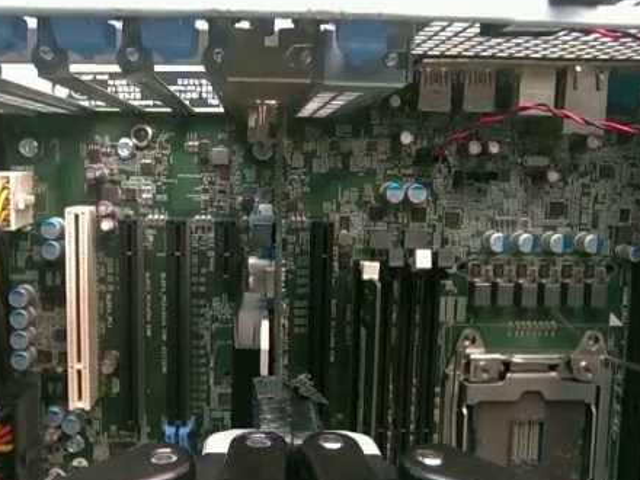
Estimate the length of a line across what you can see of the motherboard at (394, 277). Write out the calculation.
True size ≈ 27.4 cm
Opposite edges: (11, 256), (631, 290)
Size in pixels = √((631 − 11)² + (290 − 256)²) = 621 px
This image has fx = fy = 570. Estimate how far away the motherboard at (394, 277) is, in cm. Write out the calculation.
Distance = focal length × true size ÷ size in pixels = 570 × 27.4 ÷ 621 = 25.1 cm
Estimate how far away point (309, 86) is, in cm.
14.1
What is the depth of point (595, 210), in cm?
24.9
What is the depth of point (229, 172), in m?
0.247
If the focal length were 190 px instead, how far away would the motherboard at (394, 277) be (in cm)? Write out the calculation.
Distance = focal length × true size ÷ size in pixels = 190 × 27.4 ÷ 621 = 8.4 cm
